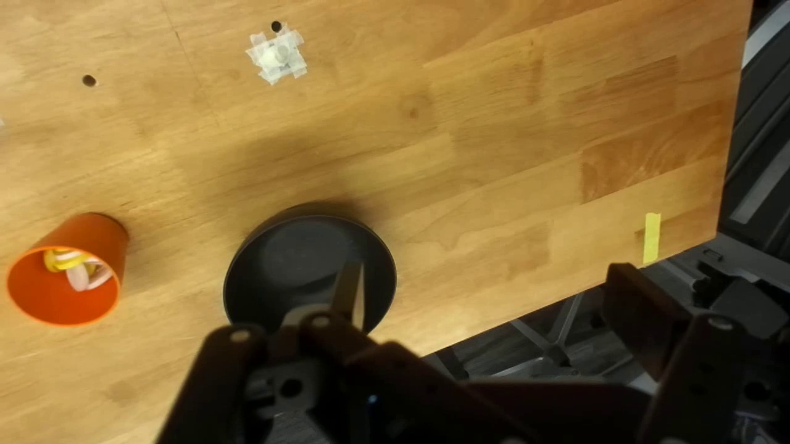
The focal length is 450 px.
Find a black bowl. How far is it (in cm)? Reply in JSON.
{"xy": [292, 261], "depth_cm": 49.8}
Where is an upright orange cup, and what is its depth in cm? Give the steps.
Position in the image: (103, 237)
Endpoints: (45, 237), (109, 311)
Apparent span = sqrt((109 - 45)**2 + (311 - 237)**2) = 98 px
Real span ~ 7.7 cm
Distance = focal length * real span / apparent span = 450 * 7.7 / 98 = 35.4 cm
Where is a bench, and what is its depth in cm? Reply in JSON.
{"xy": [469, 209], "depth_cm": 53.4}
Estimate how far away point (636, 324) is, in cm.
14.0
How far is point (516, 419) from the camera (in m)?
0.082
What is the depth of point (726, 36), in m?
0.518
